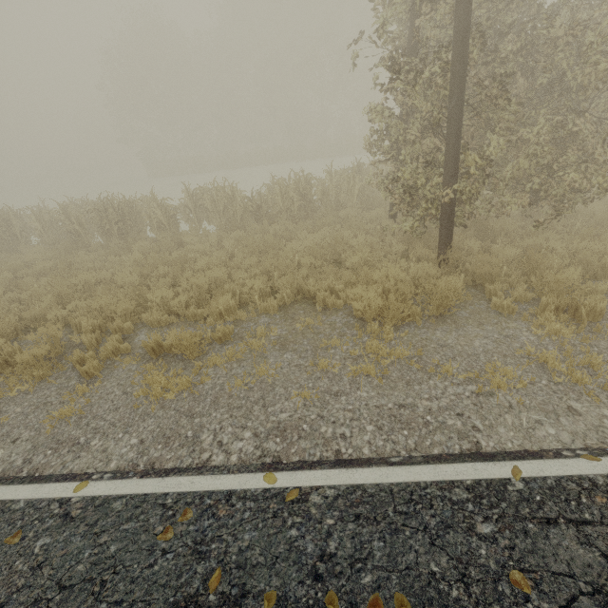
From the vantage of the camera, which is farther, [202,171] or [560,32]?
[202,171]

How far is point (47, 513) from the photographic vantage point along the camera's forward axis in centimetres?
311

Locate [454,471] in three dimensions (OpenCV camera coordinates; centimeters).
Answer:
(146, 163, 296)

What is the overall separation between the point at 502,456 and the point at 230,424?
3088 millimetres

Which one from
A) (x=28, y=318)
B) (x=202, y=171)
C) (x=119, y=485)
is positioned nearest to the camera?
(x=119, y=485)

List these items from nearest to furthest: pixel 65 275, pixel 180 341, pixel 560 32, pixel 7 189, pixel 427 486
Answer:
pixel 427 486 → pixel 180 341 → pixel 560 32 → pixel 65 275 → pixel 7 189

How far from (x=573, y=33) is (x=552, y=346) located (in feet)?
18.8

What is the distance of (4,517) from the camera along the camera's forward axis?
3.13 meters

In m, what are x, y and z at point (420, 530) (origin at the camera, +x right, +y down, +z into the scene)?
(0.98, 1.90, 2.55)

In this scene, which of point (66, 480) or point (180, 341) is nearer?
point (66, 480)

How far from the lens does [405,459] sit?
319cm

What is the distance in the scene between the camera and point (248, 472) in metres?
3.23

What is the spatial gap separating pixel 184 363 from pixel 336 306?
3.02m

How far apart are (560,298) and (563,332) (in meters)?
0.75

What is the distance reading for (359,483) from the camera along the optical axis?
2.97 metres

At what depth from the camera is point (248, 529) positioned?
2730mm

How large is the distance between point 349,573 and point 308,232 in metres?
9.08

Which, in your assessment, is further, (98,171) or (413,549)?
(98,171)

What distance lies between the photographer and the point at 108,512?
303cm

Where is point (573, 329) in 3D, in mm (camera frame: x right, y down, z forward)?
(4032, 377, 4551)

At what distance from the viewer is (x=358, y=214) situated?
36.3 feet

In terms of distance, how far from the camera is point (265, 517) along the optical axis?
2.80 metres
